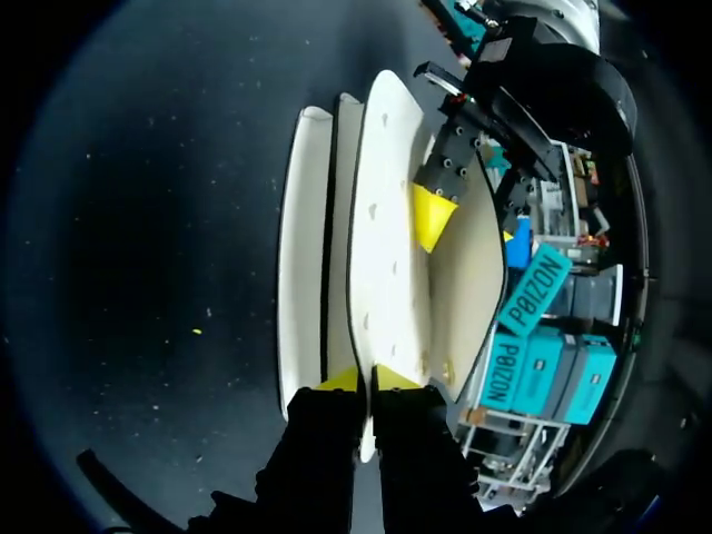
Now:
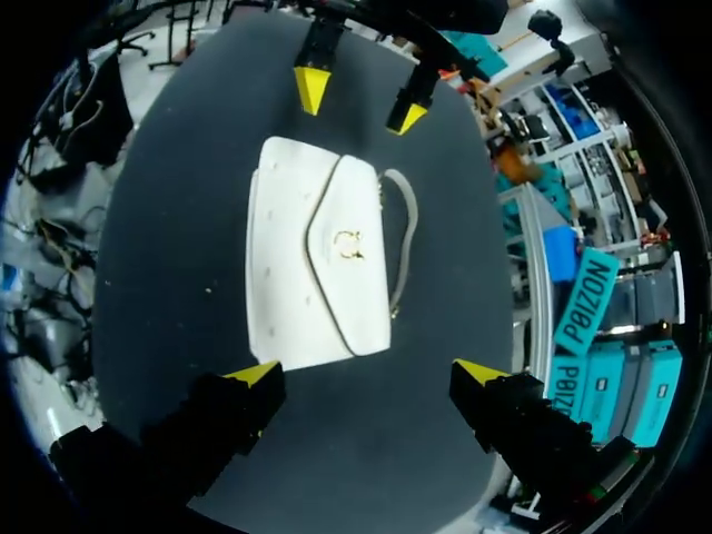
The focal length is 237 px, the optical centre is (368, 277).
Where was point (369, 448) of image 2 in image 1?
hidden
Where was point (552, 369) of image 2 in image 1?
[494, 345]
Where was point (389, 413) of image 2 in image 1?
hidden
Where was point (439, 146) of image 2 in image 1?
hidden
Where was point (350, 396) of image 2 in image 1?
hidden
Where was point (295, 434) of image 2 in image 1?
hidden
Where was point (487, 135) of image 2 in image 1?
hidden
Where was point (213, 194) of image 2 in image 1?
[203, 131]
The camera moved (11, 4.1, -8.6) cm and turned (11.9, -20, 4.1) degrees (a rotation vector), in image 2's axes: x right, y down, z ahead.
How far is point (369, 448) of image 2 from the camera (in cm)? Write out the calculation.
Same point in image 1: hidden, so can't triangulate
Depth: about 24.1 cm
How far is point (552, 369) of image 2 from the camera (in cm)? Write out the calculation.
Same point in image 1: (494, 345)
Lens distortion: too large to triangulate
Depth: about 62.9 cm
